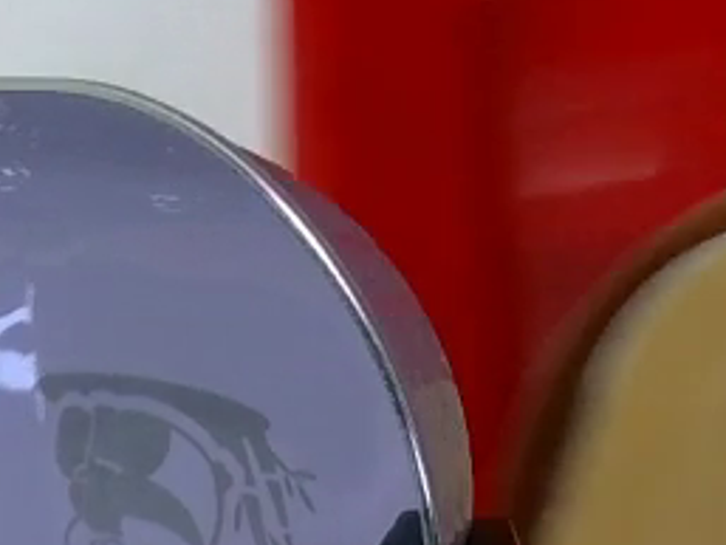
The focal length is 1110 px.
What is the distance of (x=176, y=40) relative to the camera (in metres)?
0.385

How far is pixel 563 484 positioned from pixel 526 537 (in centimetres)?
1.6

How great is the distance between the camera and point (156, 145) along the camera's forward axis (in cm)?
16.2

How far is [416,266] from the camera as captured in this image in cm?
29.1

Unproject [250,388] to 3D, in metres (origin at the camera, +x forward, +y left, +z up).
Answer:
(0.165, 0.016, -0.017)

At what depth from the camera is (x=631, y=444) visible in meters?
0.236

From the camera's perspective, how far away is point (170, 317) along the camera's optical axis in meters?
0.169

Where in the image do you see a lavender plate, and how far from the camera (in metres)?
[55, 410], 0.183 metres

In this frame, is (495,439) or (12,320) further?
(495,439)

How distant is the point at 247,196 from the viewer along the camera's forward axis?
0.158 m

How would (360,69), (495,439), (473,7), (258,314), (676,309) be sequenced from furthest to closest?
(473,7), (495,439), (360,69), (676,309), (258,314)

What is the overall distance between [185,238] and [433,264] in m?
0.142

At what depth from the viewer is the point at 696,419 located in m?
0.236

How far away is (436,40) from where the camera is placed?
32.5 centimetres

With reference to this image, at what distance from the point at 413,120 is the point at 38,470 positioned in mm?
153

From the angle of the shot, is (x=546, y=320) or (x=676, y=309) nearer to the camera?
(x=676, y=309)

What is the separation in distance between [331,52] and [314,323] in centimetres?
12.9

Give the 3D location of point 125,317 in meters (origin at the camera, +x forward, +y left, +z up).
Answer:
(0.173, 0.035, -0.007)
